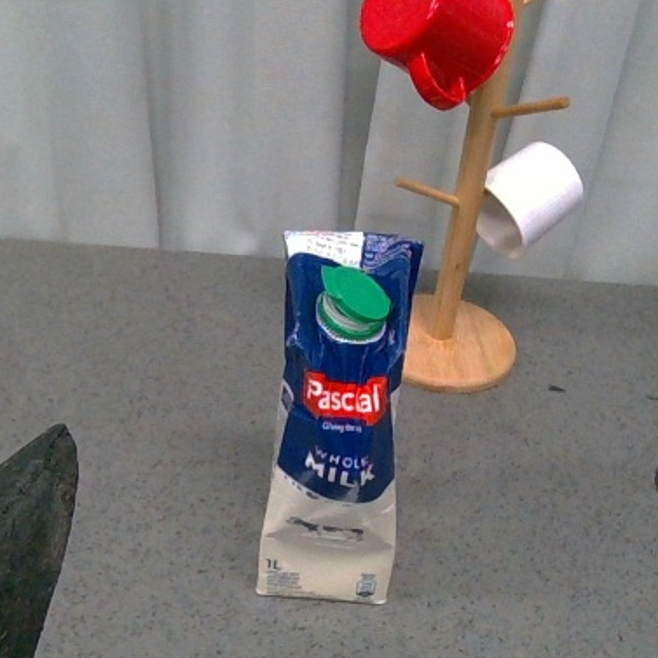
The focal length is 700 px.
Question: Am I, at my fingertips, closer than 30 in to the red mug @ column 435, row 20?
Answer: yes

